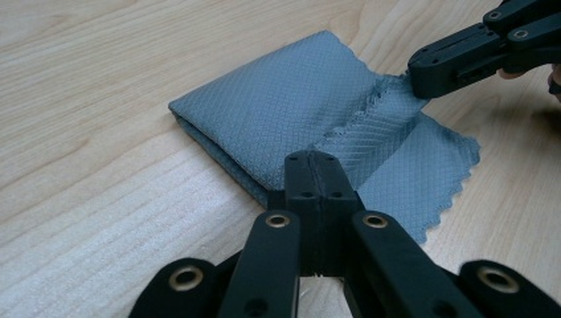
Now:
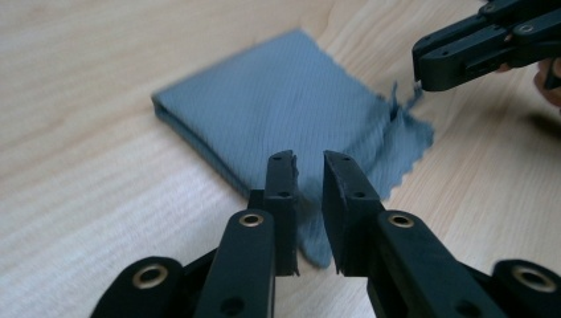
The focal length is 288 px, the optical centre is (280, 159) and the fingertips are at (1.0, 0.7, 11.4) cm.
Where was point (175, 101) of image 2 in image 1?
[194, 109]
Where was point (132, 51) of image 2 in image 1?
[157, 60]
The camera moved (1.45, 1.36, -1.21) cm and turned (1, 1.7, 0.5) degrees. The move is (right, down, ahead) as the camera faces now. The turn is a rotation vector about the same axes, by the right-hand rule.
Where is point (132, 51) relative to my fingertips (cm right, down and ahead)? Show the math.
Match in image 1: (157, 60)
Lens distortion: small
Without the rotation = (157, 60) rotated by (-1, -1.7, -0.5) degrees = (147, 65)
Shift in x = 147 - 132 = 15 px
Pixels from centre = 147 - 280 = -133 px
Depth = (focal length * move right - pixels from centre * move ahead) / shift = (288 * 1.45 - (-133) * (-1.21)) / 15 = (417.6 - 160.93) / 15 = 256.67 / 15 = 17.1 cm
Right of the camera = (x - centre x) * depth / focal length = (132 - 280) * 17.1 / 288 = -8.8 cm
Down from the camera = (y - centre y) * depth / focal length = (51 - 159) * 17.1 / 288 = -6.4 cm
Offset = (right, down, depth) - fingertips = (-8.8, -6.4, 17.1) - (1.0, 0.7, 11.4) = (-9.8, -7.1, 5.7) cm
Would the fingertips close on that exact spot? no
